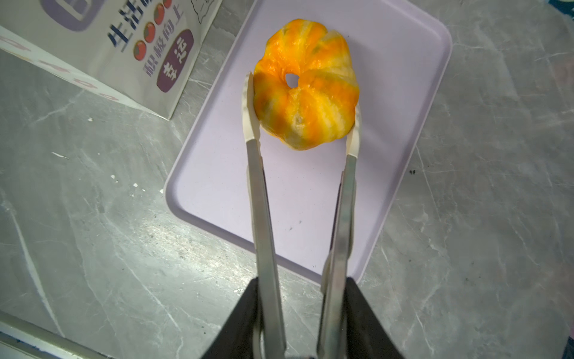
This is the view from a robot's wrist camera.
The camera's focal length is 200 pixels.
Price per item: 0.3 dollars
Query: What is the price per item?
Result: 0.3 dollars
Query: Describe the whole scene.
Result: A gripper with two long, pale fingers reaches over a light purple tray and holds a round, ridged orange and yellow object with a hole in the middle. The tray rests on a grey, marbled surface. Part of a carton with printed characters and small round red pictures is beside it at the upper left.
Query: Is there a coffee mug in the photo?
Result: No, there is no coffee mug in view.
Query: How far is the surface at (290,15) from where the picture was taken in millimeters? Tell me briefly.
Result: The surface at (290,15) is at a depth of 272 mm.
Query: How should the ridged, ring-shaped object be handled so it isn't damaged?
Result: Hold it gently by its sides with light, even pressure, in case it is soft.
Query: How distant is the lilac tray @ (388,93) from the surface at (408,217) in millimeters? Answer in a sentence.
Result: The Euclidean distance from the surface at (408,217) to the lilac tray @ (388,93) measures 168 mm.
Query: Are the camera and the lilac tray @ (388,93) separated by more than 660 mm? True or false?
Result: false
